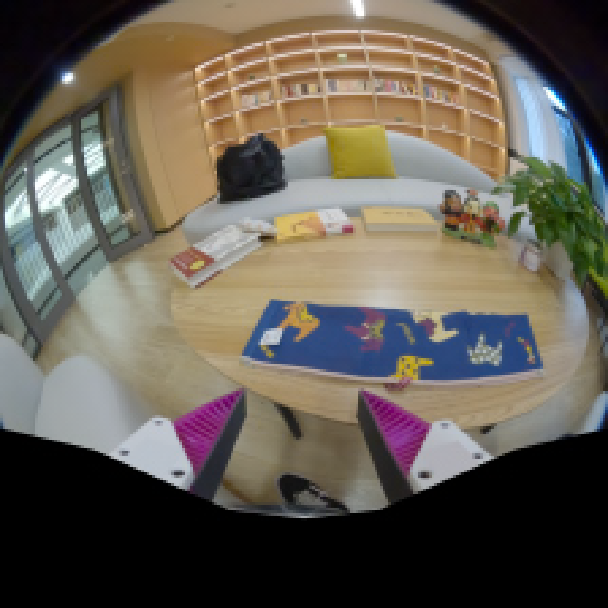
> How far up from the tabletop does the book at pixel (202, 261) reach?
41 mm
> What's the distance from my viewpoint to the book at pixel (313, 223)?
618 mm
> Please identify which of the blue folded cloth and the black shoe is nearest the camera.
The blue folded cloth
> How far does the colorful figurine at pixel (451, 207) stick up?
115 mm
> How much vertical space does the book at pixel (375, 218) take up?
29 mm
